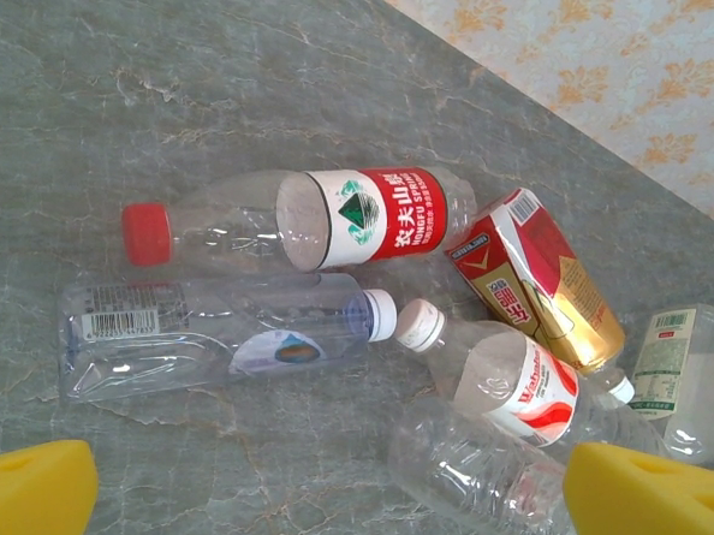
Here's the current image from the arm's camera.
Input: With x increasing toward the image's left edge, which of the red cap at column 146, row 219 or the white cap at column 421, row 321 has the smaller x?
Output: the white cap
Input: If a right-to-left scan line sweeps across the photo, does it pass the gripper after or before the white cap at column 421, row 321?
Output: after
